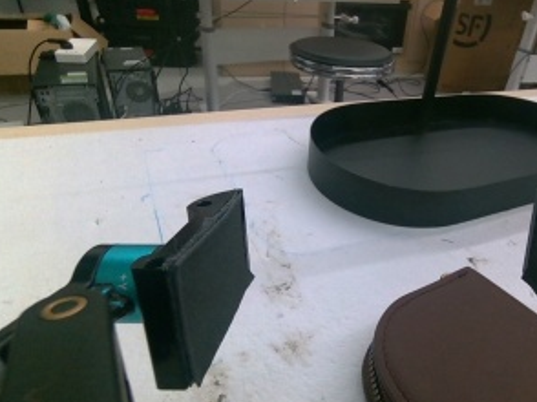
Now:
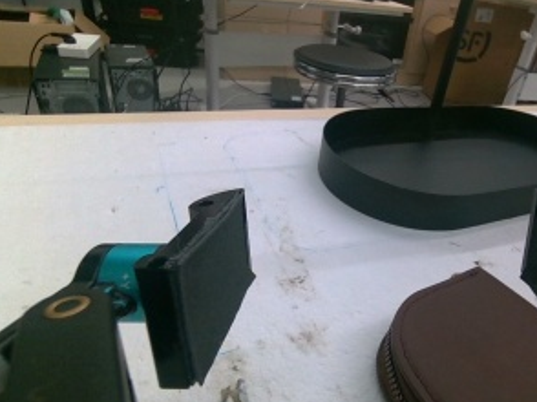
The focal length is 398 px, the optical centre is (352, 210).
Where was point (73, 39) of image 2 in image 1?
[70, 44]
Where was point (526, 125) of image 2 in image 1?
[524, 111]
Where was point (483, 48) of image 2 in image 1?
[483, 31]
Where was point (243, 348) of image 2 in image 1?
[226, 361]
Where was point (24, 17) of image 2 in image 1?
[22, 24]
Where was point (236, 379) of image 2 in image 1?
[217, 394]
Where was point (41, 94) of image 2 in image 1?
[40, 101]
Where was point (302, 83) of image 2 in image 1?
[301, 76]
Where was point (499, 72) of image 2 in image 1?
[501, 55]
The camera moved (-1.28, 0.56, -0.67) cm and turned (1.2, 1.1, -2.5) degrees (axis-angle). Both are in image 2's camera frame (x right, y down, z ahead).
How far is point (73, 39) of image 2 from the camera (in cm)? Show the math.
In image 1: (70, 44)
Lens distortion: small
Without the rotation = (70, 44) rotated by (-1.2, -1.1, 2.5) degrees = (68, 39)
Parallax in x = 68 - 73 = -5 px, too small to triangulate
Depth ≈ 139.7 cm
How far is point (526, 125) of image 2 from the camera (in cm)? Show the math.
In image 1: (524, 111)
Lens distortion: small
Without the rotation = (524, 111) rotated by (-1.2, -1.1, 2.5) degrees = (518, 128)
Parallax in x = 518 - 526 = -8 px, too small to triangulate
Depth ≈ 45.4 cm
